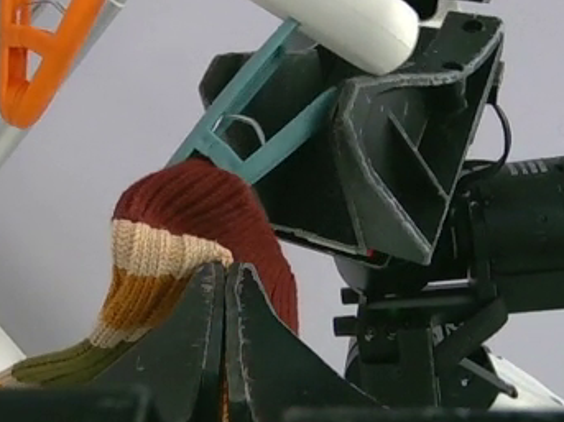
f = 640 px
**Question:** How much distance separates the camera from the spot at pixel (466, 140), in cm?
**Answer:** 23.3 centimeters.

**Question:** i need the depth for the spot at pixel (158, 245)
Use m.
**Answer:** 0.145 meters.

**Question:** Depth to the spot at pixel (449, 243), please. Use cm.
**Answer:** 32.4 centimeters.

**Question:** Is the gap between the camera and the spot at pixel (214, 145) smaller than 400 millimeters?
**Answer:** Yes.

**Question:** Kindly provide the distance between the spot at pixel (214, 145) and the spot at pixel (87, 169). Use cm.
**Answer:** 54.5 centimeters.

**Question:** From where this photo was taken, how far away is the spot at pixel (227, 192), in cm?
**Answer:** 15.8 centimeters.

